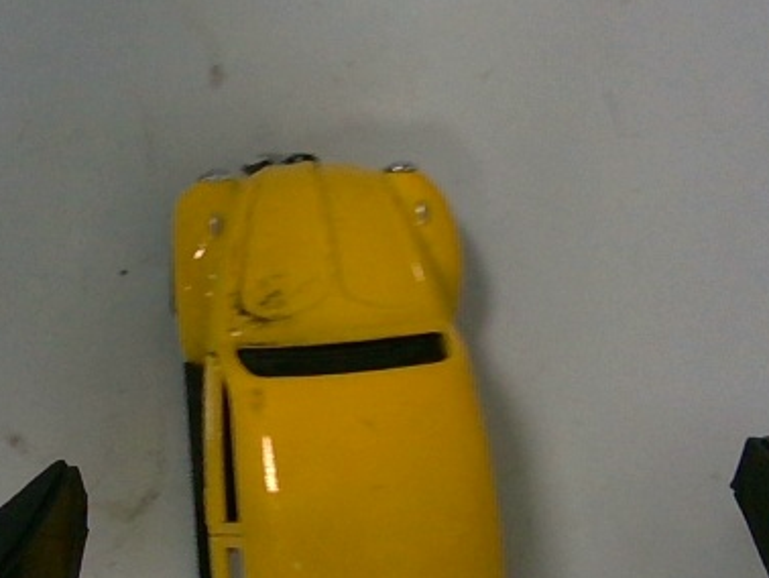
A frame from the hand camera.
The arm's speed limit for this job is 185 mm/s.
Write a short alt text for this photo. A yellow toy car seen from above on a pale grey surface, with dark gripper tips at the lower edges.
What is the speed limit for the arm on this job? The arm's speed limit is 185 mm/s.
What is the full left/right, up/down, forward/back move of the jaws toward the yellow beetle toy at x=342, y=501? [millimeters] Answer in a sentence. The move is 4 mm left, 4 mm down and 1 mm back.
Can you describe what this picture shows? It shows the front and roof of a yellow toy car with a dark windscreen on a slightly marked pale surface, between two dark gripper tips.
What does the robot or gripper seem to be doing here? It seems to be lining up its open gripper to pick up a toy.
